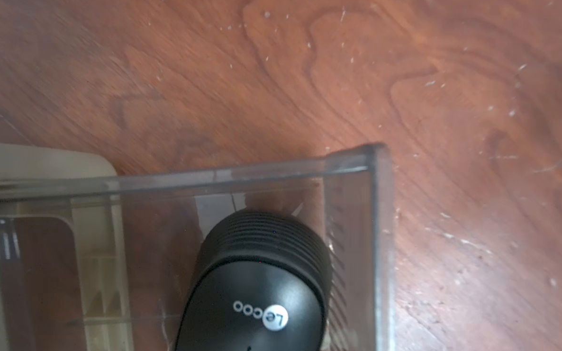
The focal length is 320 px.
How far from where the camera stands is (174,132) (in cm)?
15.9

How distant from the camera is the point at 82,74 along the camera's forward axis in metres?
0.158

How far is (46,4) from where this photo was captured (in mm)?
158

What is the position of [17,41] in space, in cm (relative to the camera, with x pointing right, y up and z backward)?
(-13.4, 6.3, -15.9)

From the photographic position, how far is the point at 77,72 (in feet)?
0.520

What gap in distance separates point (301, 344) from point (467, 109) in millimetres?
125

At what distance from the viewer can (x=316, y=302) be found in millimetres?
103

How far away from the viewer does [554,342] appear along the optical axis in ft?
0.531

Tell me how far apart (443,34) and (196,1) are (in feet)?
0.370

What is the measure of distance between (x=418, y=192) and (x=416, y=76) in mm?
50

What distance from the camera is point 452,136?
16.0 cm

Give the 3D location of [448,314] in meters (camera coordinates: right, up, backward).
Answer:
(0.083, -0.066, -0.162)

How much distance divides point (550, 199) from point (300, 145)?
0.385ft

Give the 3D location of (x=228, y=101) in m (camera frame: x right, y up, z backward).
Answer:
(-0.027, 0.033, -0.159)

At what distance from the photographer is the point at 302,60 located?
0.159 metres

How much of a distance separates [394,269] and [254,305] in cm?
8.8

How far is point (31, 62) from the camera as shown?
15.9 cm

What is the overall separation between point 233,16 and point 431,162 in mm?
113
